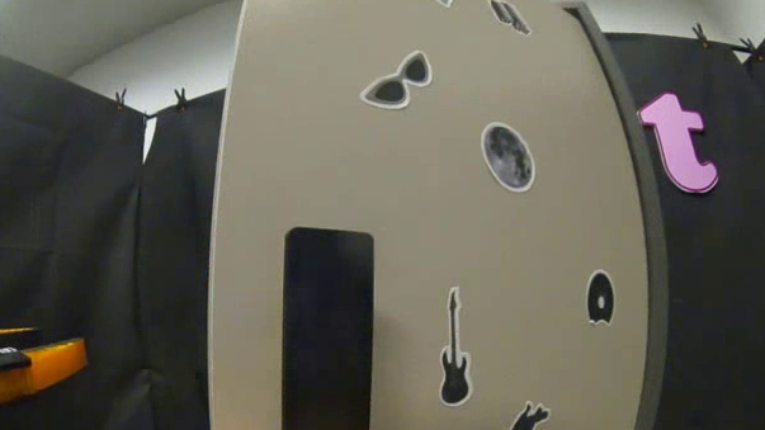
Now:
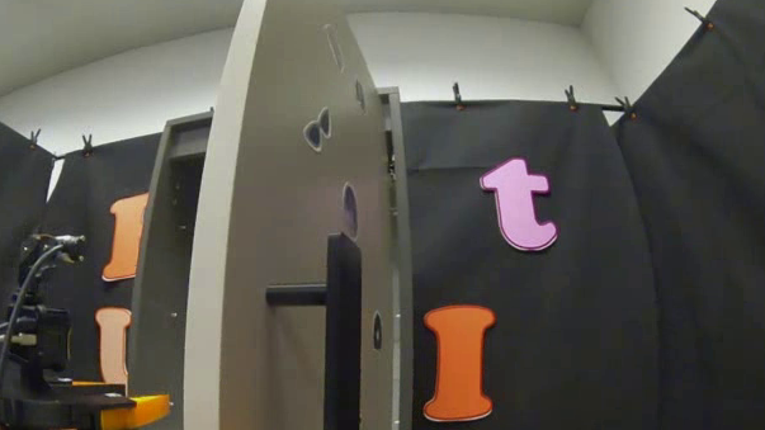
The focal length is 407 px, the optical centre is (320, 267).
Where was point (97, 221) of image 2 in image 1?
[201, 177]
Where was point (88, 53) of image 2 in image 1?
[159, 13]
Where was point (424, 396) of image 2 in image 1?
hidden
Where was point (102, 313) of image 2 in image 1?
hidden
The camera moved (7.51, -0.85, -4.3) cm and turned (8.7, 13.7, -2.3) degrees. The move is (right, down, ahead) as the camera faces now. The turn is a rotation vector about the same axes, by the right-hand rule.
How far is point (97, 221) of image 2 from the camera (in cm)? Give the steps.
Same point in image 1: (201, 177)
Lens distortion: too large to triangulate
Depth by eye ≈ 88.1 cm
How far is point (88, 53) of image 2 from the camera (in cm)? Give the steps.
Same point in image 1: (159, 13)
Lens distortion: too large to triangulate
Depth by eye ≈ 174.1 cm
